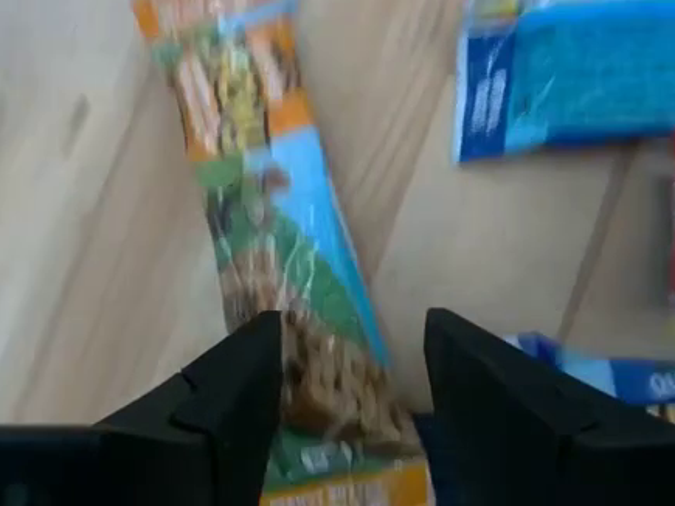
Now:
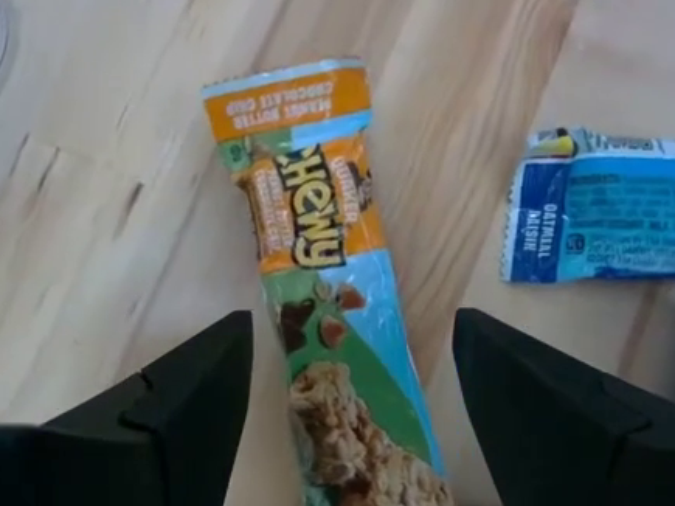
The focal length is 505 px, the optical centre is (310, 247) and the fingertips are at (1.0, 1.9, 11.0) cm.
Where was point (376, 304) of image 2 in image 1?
[304, 181]
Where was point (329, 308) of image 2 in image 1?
[256, 190]
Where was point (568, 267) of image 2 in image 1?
[518, 134]
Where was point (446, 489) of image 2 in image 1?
[386, 376]
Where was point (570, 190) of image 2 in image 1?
[517, 51]
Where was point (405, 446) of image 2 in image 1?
[337, 325]
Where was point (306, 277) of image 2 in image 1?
[233, 159]
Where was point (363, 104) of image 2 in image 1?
out of view
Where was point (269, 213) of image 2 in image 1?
[194, 102]
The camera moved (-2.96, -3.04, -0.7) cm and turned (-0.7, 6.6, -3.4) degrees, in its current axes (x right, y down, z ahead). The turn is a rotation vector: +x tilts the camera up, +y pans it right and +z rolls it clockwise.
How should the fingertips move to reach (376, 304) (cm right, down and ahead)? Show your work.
Same point in image 1: (304, 181)
Lens distortion: small
Corrected for the turn = (304, 181) rotated by (0.7, -6.6, 3.4) degrees = (250, 172)
Shift in y = 172 − 304 = -132 px
Pixels from centre = 172 − 247 = -75 px
Depth = (focal length × move down − pixels from centre × move ahead) ÷ shift = (505 × (-3.04) − (-75) × (-0.7)) ÷ (-132) = (-1535.2 − 52.5) ÷ (-132) = -1587.7 ÷ (-132) = 12.0 cm
Right of the camera = (x − centre x) × depth ÷ focal length = (376 − 310) × 12.0 ÷ 505 = 1.6 cm
Down from the camera = (y − centre y) × depth ÷ focal length = (304 − 247) × 12.0 ÷ 505 = 1.4 cm
From the fingertips = (right, down, depth) − fingertips = (1.6, 1.4, 12.0) − (1.0, 1.9, 11.0) = (0.6, -0.5, 1.0) cm
Would closing now pinch that exact spot? maybe
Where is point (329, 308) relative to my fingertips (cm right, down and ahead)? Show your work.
Same point in image 1: (256, 190)
Lens distortion: small
Corrected for the turn = (256, 190) rotated by (0.7, -6.6, 3.4) degrees = (200, 178)
Shift in y = 178 − 308 = -130 px
Pixels from centre = 178 − 247 = -69 px
Depth = (focal length × move down − pixels from centre × move ahead) ÷ shift = (505 × (-3.04) − (-69) × (-0.7)) ÷ (-130) = (-1535.2 − 48.3) ÷ (-130) = -1583.5 ÷ (-130) = 12.2 cm
Right of the camera = (x − centre x) × depth ÷ focal length = (329 − 310) × 12.2 ÷ 505 = 0.5 cm
Down from the camera = (y − centre y) × depth ÷ focal length = (308 − 247) × 12.2 ÷ 505 = 1.5 cm
From the fingertips = (right, down, depth) − fingertips = (0.5, 1.5, 12.2) − (1.0, 1.9, 11.0) = (-0.5, -0.4, 1.2) cm
Would closing now pinch that exact spot? maybe
